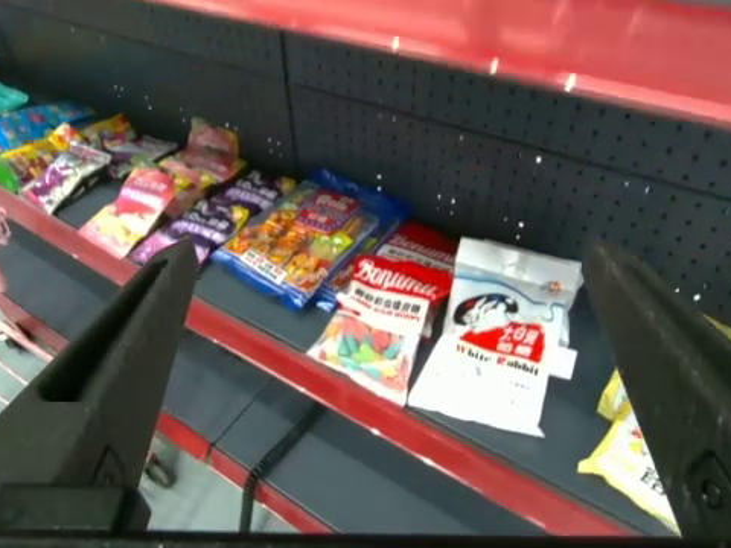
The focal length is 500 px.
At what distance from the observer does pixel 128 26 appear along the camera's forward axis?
2.764 ft

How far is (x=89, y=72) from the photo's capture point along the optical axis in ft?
3.25

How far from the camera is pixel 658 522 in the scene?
0.46m

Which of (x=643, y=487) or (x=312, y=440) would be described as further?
(x=312, y=440)

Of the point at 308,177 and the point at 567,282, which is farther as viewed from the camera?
the point at 308,177

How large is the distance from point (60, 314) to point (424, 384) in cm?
99.5

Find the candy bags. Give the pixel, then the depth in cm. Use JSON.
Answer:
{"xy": [503, 328], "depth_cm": 56.6}

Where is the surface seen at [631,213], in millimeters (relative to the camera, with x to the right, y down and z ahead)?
(308, -69, 591)

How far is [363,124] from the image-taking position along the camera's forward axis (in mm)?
711

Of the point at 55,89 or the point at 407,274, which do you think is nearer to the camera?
the point at 407,274

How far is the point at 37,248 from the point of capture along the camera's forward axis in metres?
1.30

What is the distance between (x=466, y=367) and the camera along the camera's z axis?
0.55 metres

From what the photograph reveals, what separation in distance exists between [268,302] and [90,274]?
2.674ft

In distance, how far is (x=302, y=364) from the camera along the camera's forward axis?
591 millimetres

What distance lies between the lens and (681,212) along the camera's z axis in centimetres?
56.1

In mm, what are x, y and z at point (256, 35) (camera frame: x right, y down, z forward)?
(-154, -338, 706)

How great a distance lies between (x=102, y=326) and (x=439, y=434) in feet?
1.59

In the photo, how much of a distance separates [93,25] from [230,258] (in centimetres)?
57.7
